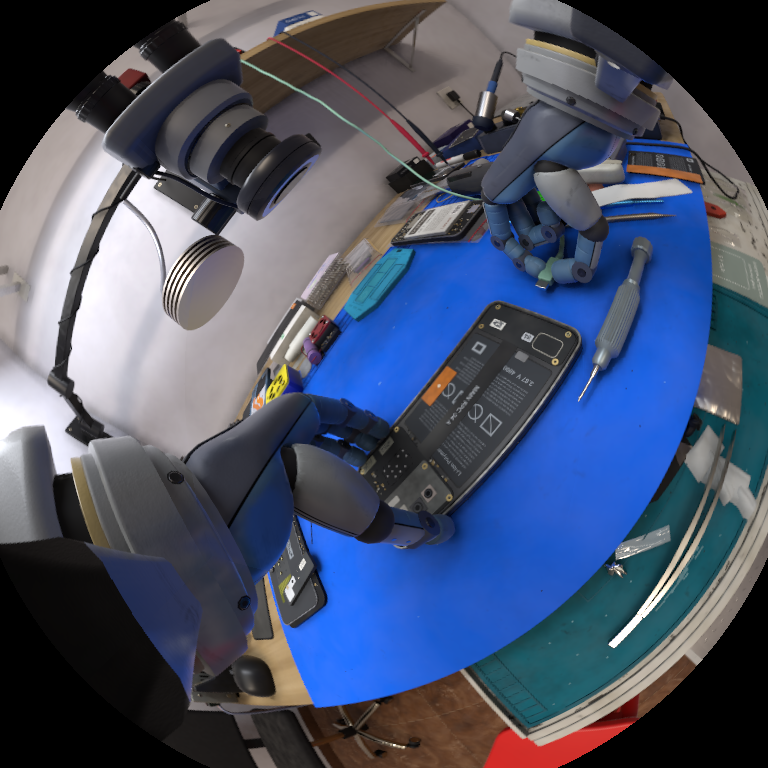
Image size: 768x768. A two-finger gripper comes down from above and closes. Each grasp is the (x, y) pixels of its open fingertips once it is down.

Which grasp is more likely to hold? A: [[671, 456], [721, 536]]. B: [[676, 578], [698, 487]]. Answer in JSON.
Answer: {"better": "A", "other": "too_narrow"}

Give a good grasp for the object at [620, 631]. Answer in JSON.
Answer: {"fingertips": [[672, 519], [697, 564]]}

